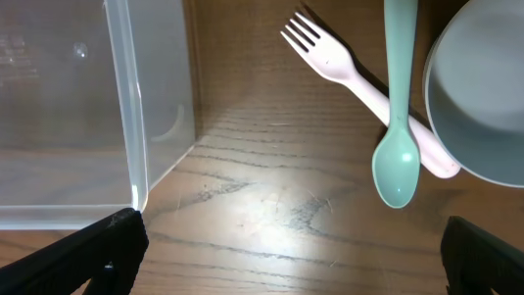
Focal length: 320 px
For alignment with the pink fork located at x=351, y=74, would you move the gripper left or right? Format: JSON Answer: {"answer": "right"}
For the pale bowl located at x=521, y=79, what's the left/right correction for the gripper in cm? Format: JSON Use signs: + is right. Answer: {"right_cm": 15.8}
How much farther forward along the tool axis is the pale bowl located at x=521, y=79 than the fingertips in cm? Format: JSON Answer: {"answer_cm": 13.7}
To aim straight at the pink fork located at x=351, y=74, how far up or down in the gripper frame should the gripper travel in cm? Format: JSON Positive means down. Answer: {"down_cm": -0.9}
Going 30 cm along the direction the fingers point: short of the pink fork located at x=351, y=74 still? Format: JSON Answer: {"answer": false}
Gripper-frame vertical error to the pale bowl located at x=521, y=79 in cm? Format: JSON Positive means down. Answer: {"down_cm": -0.8}
